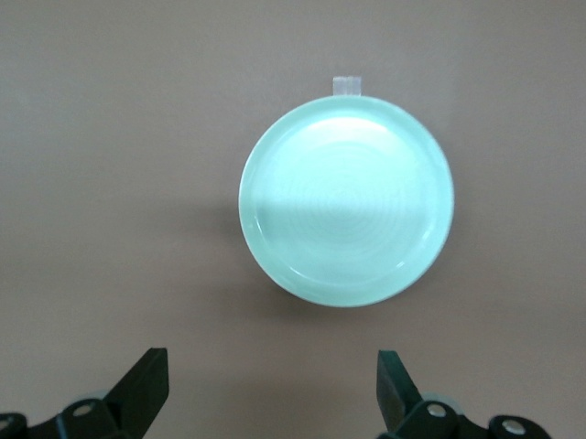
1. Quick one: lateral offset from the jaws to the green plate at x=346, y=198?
right: 5.6 centimeters
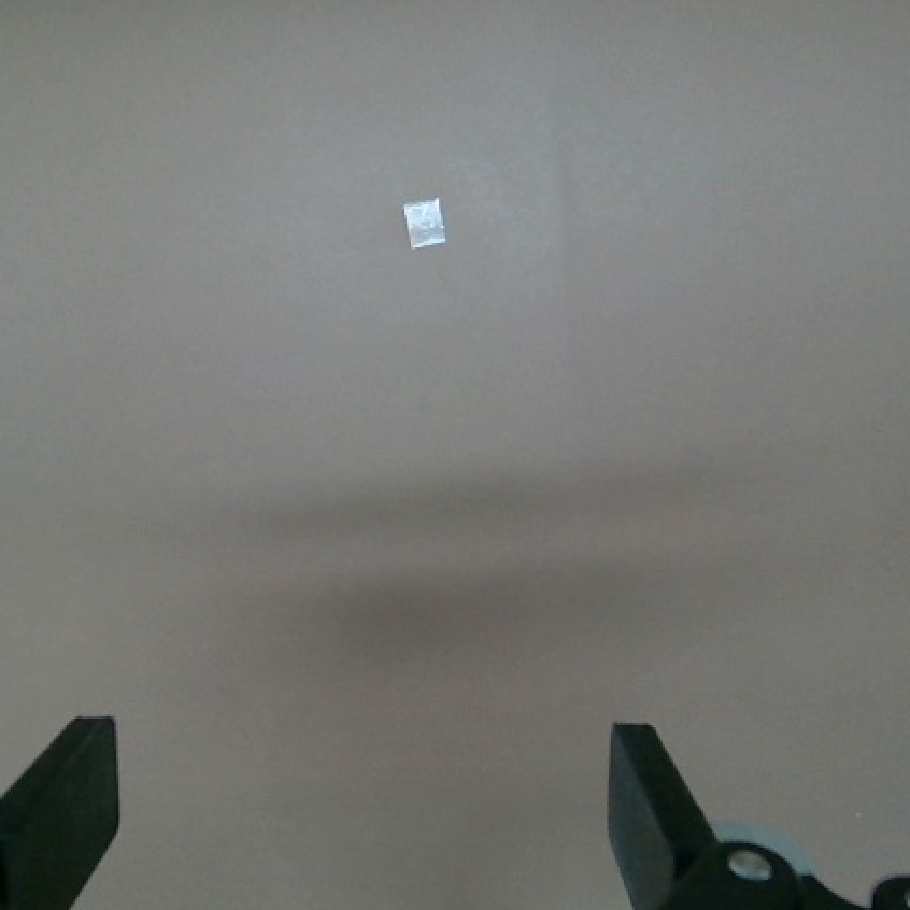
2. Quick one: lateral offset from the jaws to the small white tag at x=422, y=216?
right: 1.3 centimeters
